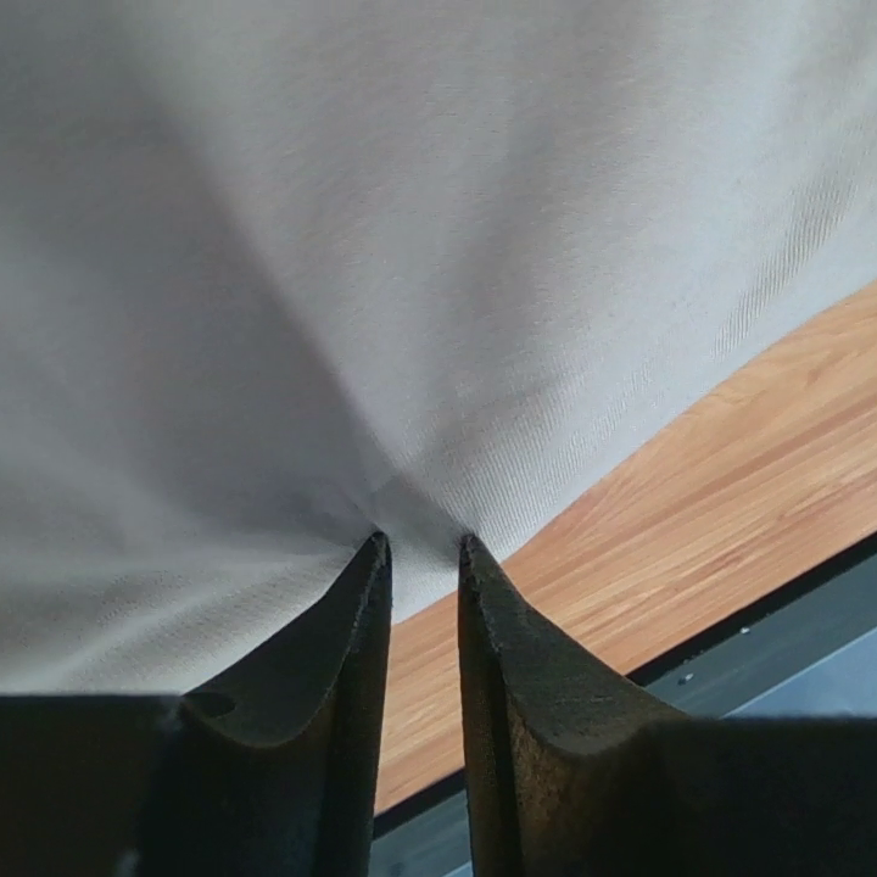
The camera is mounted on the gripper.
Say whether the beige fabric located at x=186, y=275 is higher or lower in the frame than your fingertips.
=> Higher.
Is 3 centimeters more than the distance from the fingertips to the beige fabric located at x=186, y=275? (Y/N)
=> N.
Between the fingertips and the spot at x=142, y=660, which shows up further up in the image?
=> The fingertips.
